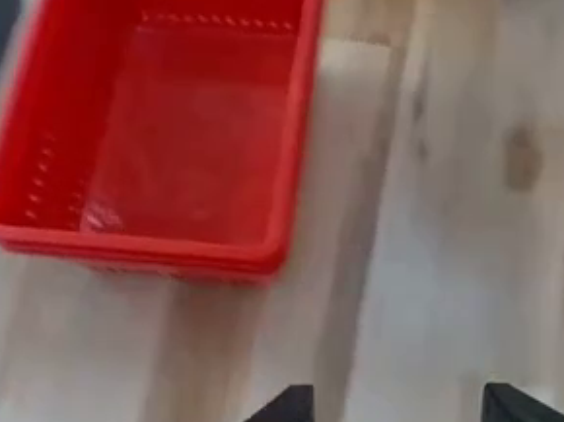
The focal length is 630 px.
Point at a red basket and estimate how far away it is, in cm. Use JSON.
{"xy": [160, 127], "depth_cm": 30.8}
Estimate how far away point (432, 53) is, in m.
0.327
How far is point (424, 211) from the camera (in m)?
0.302
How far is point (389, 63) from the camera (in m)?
0.326
